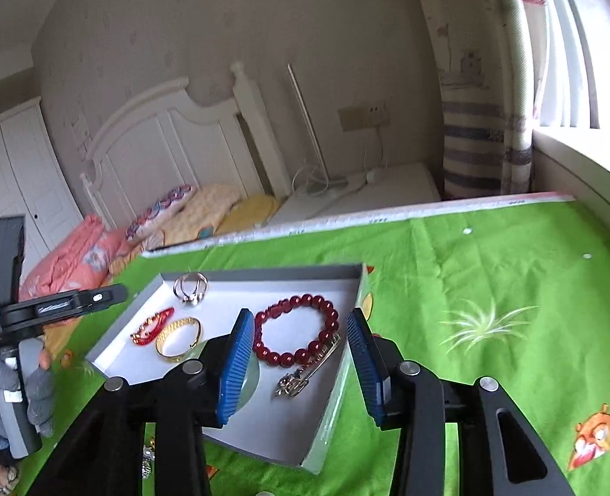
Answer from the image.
Now determine: the surface at column 115, row 381 or the green cloth near column 495, row 290, which is farther from the camera?
1) the surface at column 115, row 381
2) the green cloth near column 495, row 290
2
From the camera's point of view, is the silver hairpin near column 307, row 371 more than 28 centimeters away?
1) Yes
2) No
2
At what distance from the camera does the surface at column 271, row 59 appear?
1) 136.0 centimeters
2) 50.0 centimeters
3) 82.4 centimeters
3
what depth is the surface at column 222, row 271 at
1) 114.1 centimeters
2) 58.7 centimeters
3) 30.2 centimeters
3
Is it the surface at column 99, row 290 or the surface at column 434, row 65 that's farther from the camera?
1) the surface at column 99, row 290
2) the surface at column 434, row 65
2
Please report the distance between the lens and the surface at column 107, row 158.
1) 125.8 centimeters
2) 64.4 centimeters
1
Tell me the distance from the viewpoint to the surface at column 159, row 287.
1) 60.4 centimeters
2) 11.5 centimeters
3) 20.0 centimeters
4) 34.8 centimeters
4
